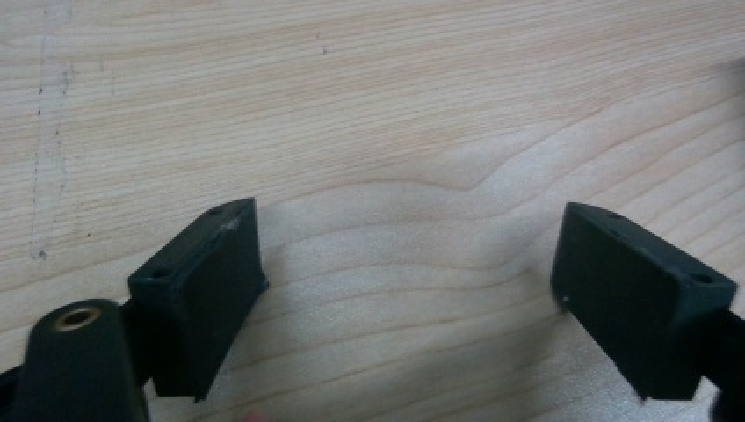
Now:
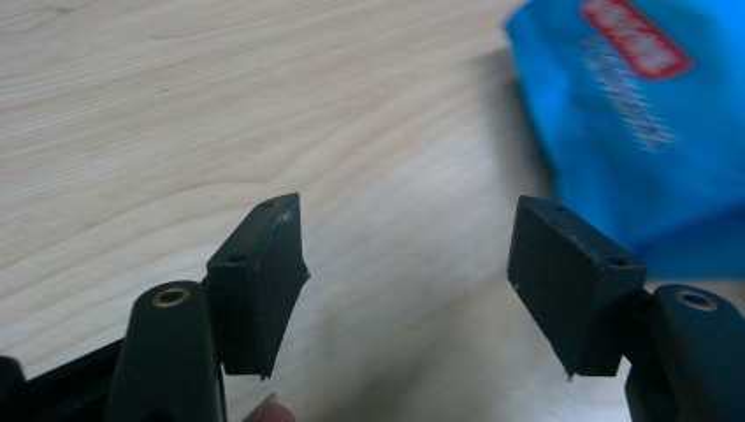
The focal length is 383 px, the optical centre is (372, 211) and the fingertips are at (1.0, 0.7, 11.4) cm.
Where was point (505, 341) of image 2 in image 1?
out of view
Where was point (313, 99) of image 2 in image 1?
[516, 90]
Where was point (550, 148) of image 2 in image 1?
out of view
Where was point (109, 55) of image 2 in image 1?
[262, 0]
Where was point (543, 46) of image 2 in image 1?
out of view
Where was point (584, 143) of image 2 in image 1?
out of view
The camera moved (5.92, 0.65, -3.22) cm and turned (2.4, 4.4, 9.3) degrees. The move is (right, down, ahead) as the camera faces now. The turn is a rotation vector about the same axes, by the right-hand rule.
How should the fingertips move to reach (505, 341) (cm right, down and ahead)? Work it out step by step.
In image 1: out of view, so can't triangulate
Estimated depth: about 11.9 cm
Right of the camera = (x - centre x) * depth / focal length = (505 - 372) * 11.9 / 383 = 4.1 cm
Down from the camera = (y - centre y) * depth / focal length = (341 - 211) * 11.9 / 383 = 4.0 cm
Offset = (right, down, depth) - fingertips = (4.1, 4.0, 11.9) - (1.0, 0.7, 11.4) = (3.1, 3.3, 0.5) cm
Between the fingers? no
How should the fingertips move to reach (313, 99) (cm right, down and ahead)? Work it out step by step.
In image 1: (516, 90)
Lens distortion: small
With the camera's turn undone = (516, 90) rotated by (-2.4, -4.4, -9.3) degrees = (463, 91)
Parallax in x = 463 - 313 = 150 px
Pixels from centre = 463 - 372 = 91 px
Depth = (focal length * move right - pixels from centre * move ahead) / parallax = (383 * 5.92 - 91 * (-3.22)) / 150 = (2267.36 - (-293.02)) / 150 = 2560.38 / 150 = 17.1 cm
Right of the camera = (x - centre x) * depth / focal length = (313 - 372) * 17.1 / 383 = -2.6 cm
Down from the camera = (y - centre y) * depth / focal length = (99 - 211) * 17.1 / 383 = -5.0 cm
Offset = (right, down, depth) - fingertips = (-2.6, -5.0, 17.1) - (1.0, 0.7, 11.4) = (-3.6, -5.7, 5.7) cm
Between the fingers? no
